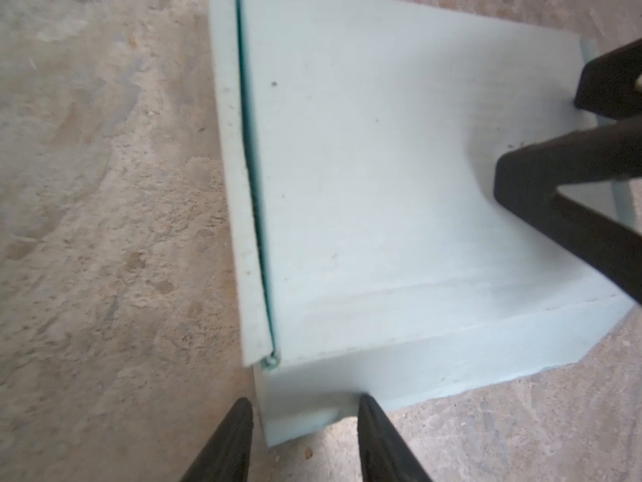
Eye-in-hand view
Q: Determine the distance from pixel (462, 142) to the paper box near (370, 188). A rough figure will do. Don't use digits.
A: Four centimetres.
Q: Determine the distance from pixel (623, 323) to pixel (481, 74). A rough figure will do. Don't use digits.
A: Seventeen centimetres.
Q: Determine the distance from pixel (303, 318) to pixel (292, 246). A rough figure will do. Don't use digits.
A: Two centimetres.
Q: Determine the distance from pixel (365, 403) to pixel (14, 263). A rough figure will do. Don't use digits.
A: Twelve centimetres.
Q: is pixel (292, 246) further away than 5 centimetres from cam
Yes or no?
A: Yes.
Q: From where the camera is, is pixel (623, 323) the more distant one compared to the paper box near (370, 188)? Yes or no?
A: Yes.
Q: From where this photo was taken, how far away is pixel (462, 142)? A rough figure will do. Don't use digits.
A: Ten centimetres.
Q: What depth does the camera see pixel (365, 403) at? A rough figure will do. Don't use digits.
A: Nine centimetres.
